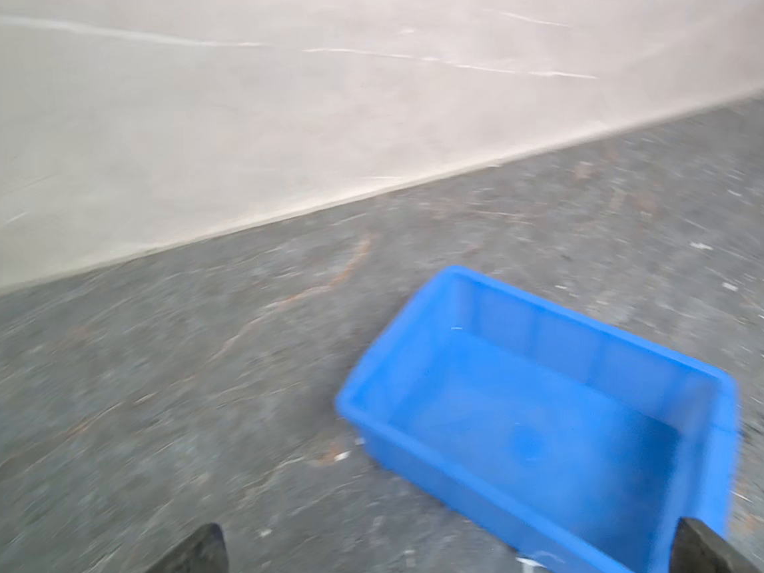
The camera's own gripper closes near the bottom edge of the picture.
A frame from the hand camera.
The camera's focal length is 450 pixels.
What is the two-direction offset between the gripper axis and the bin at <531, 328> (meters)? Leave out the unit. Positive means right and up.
0.062, -0.072

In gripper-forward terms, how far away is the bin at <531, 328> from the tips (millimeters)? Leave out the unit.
217

